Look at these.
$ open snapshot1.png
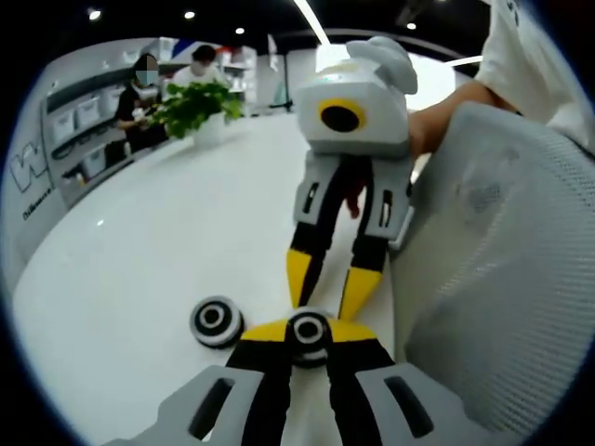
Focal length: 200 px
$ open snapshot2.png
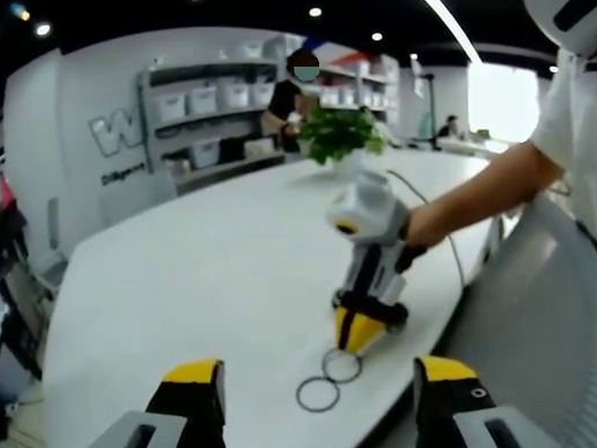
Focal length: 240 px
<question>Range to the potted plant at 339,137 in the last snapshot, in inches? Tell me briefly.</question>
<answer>Estimated at 35.1 inches.</answer>
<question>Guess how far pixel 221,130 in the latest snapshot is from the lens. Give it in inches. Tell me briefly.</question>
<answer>105.0 inches, roughly.</answer>
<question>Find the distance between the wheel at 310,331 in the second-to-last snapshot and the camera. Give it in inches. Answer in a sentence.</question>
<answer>That's 4.7 inches.</answer>
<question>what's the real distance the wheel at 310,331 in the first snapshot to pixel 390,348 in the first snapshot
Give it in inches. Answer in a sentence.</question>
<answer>I'd say 2.6 inches.</answer>
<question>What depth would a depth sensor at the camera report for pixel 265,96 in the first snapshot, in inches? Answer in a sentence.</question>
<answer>It's about 161.3 inches away.</answer>
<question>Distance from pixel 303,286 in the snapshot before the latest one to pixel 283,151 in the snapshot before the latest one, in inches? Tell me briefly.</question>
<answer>Estimated: 17.8 inches.</answer>
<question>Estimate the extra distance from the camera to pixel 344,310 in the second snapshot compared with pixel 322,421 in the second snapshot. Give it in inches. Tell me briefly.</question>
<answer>Close to 3.6 inches.</answer>
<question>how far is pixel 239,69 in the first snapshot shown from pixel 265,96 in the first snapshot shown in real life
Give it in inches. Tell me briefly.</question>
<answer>About 52.4 inches.</answer>
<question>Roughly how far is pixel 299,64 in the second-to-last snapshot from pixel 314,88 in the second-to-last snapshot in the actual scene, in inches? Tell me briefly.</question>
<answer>Looks like 217.9 inches.</answer>
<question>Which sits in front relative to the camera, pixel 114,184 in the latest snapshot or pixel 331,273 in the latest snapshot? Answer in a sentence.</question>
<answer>The closer one is pixel 331,273 in the latest snapshot.</answer>
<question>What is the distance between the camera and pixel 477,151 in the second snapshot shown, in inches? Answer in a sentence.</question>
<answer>I'd estimate 102.6 inches.</answer>
